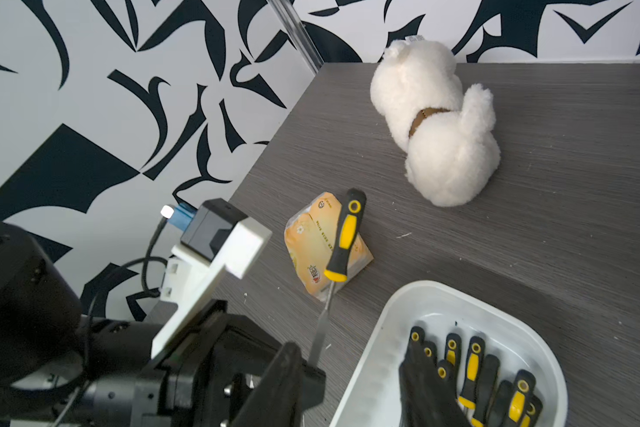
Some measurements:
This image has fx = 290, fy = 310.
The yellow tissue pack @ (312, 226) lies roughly 14.4 inches from the fingertips.
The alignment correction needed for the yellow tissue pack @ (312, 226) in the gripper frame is 2.8 inches to the left and 6.5 inches down.
